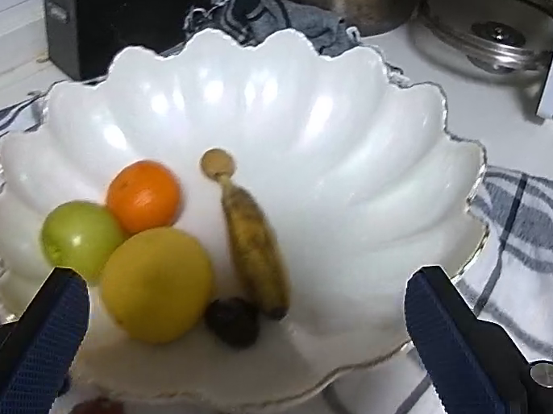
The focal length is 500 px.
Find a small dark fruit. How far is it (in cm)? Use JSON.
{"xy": [232, 319], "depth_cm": 23.4}
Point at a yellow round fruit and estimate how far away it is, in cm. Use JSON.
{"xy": [158, 284], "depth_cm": 22.1}
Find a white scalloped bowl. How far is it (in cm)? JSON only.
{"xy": [239, 76], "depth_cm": 37.4}
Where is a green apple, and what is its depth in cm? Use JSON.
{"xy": [81, 236], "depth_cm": 25.0}
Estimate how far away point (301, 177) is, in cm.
34.2
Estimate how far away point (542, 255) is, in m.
0.269
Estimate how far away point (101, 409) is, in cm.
21.1
